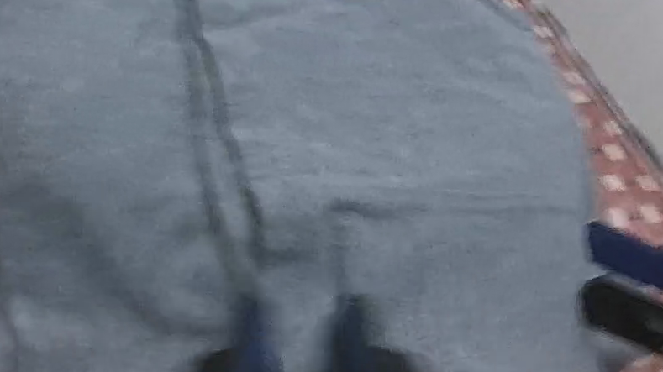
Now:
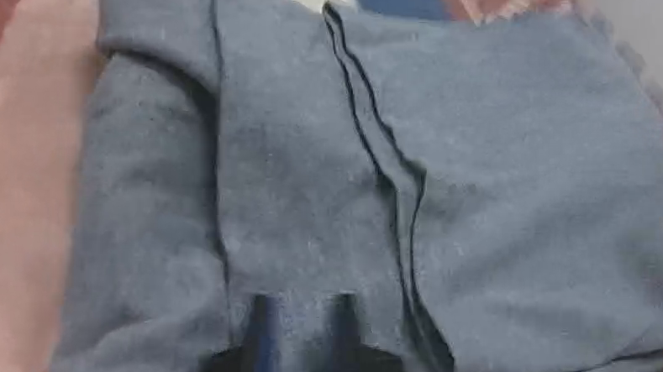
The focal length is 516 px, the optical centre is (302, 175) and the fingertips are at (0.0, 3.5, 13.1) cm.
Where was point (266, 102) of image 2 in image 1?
[49, 141]
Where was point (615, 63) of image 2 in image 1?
[530, 36]
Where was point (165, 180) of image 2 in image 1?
out of view
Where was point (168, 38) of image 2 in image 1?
out of view
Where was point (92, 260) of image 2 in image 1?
out of view
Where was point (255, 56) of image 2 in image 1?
[43, 74]
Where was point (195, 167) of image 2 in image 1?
out of view
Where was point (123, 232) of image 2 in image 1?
out of view
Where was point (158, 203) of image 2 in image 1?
out of view
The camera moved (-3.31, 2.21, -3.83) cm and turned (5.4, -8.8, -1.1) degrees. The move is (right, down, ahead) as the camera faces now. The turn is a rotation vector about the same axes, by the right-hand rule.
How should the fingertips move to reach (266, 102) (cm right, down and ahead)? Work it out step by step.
Match in image 1: (49, 141)
Lens distortion: too large to triangulate
Estimated depth ≈ 15.7 cm
Right of the camera = (x - centre x) × depth / focal length = (266 - 302) × 15.7 / 516 = -1.1 cm
Down from the camera = (y - centre y) × depth / focal length = (102 - 175) × 15.7 / 516 = -2.2 cm
From the fingertips = (right, down, depth) - fingertips = (-1.1, -2.2, 15.7) - (0.0, 3.5, 13.1) = (-1.1, -5.7, 2.6) cm
Would closing now pinch that exact spot? no
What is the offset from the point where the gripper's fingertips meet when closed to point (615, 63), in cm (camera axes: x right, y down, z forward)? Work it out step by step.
Match in image 1: (530, 36)
Lens distortion: too large to triangulate
Estimated depth ≈ 24.5 cm
Right of the camera ≈ 17.5 cm
Down from the camera ≈ -6.3 cm
From the fingertips = (right, down, depth) - fingertips = (17.5, -6.3, 24.5) - (0.0, 3.5, 13.1) = (17.5, -9.8, 11.4) cm
Would closing now pinch that exact spot? no
